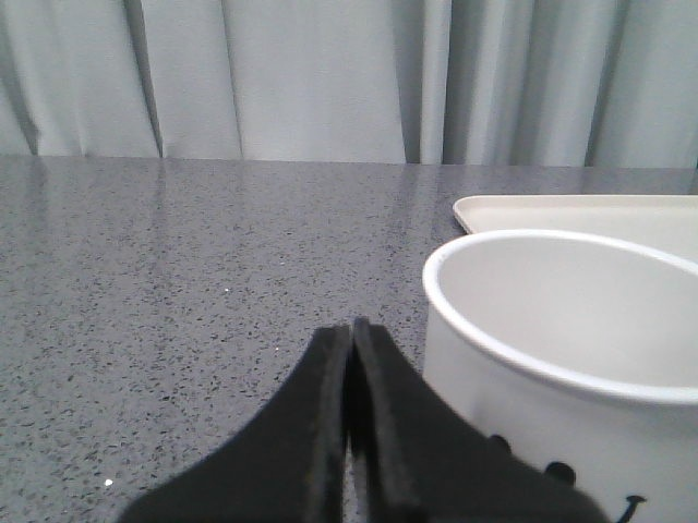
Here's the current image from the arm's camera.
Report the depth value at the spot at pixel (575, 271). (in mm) That's 195 millimeters.
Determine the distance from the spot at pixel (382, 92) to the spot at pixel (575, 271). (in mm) Best guess: 420 millimeters.
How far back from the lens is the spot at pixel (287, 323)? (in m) 0.290 meters.
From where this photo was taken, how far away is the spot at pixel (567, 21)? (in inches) Depth: 22.2 inches.
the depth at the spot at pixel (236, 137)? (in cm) Somewhere near 58.8 centimeters.
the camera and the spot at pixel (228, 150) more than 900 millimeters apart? Nope.
